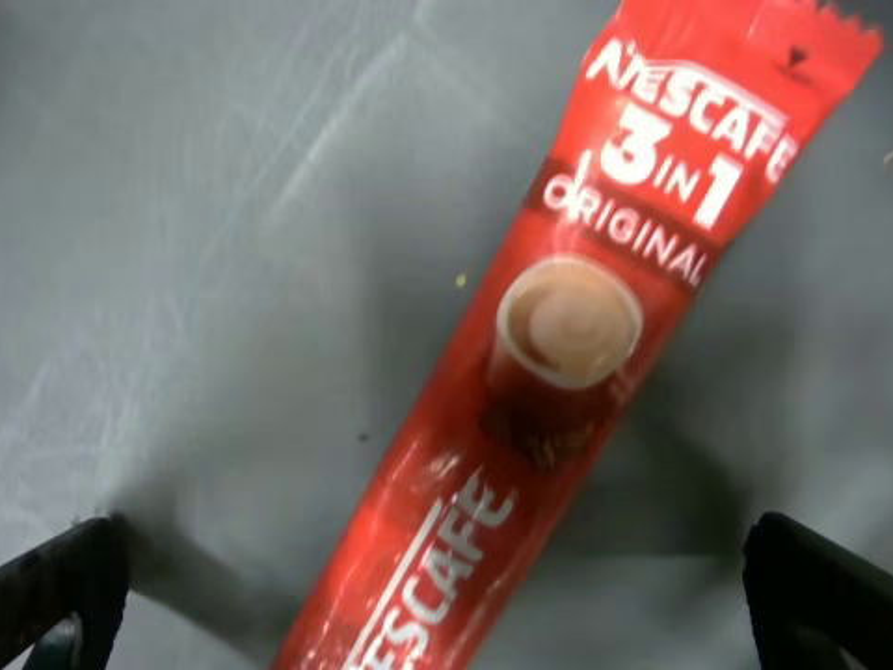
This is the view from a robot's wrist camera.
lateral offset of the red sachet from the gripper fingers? From here, 3.3 cm right.
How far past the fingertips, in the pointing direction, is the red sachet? About 0.6 cm.
